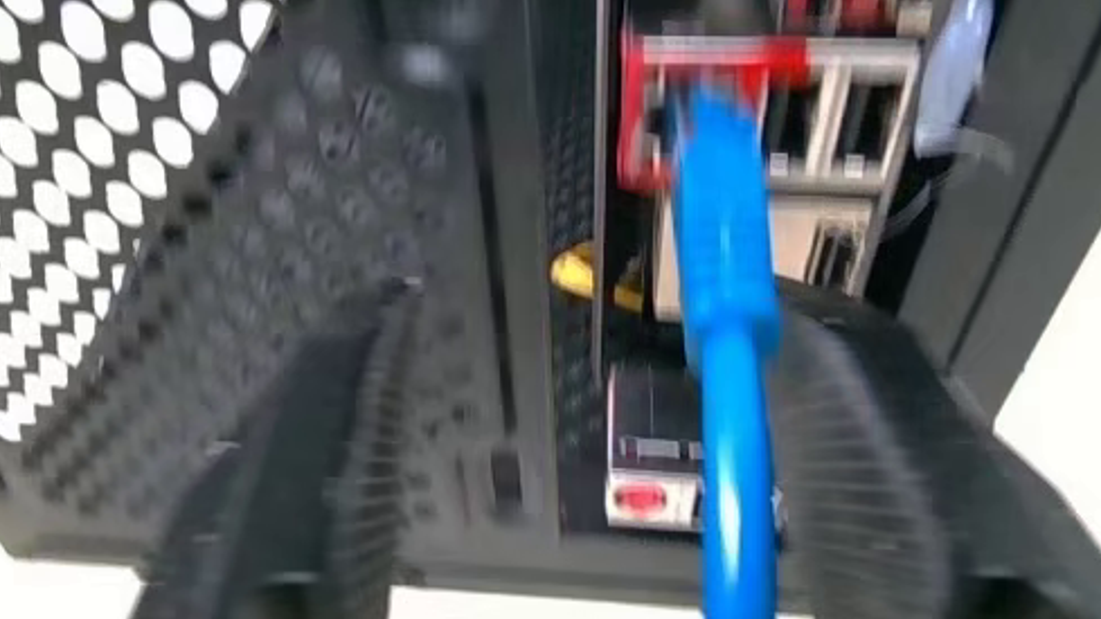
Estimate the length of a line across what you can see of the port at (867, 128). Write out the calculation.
True size ≈ 1.1 cm
Edge pixels: (858, 174), (876, 84)
Size in the image = √((876 − 858)² + (174 − 84)²) = 92 px
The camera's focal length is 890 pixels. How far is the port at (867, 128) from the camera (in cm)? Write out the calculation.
Depth = focal length × true size / size in the image = 890 × 1.1 / 92 = 10.6 cm
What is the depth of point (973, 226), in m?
0.115
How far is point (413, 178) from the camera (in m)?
0.125
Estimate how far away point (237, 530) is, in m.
0.061
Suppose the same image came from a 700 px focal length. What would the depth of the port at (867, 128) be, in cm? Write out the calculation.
Depth = focal length × true size / size in the image = 700 × 1.1 / 92 = 8.4 cm
